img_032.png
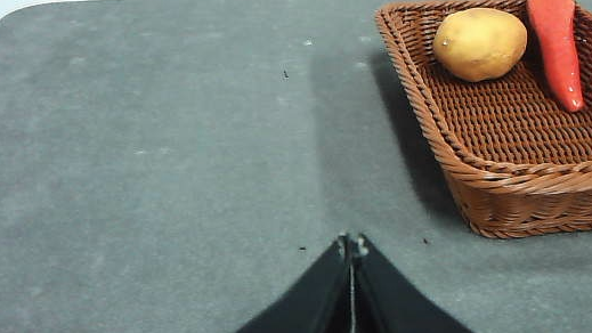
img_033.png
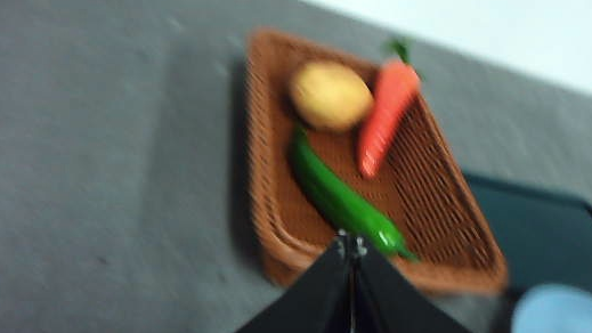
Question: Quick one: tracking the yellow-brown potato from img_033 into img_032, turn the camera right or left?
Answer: right

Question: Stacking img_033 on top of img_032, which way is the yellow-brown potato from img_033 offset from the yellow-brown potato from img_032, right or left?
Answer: left

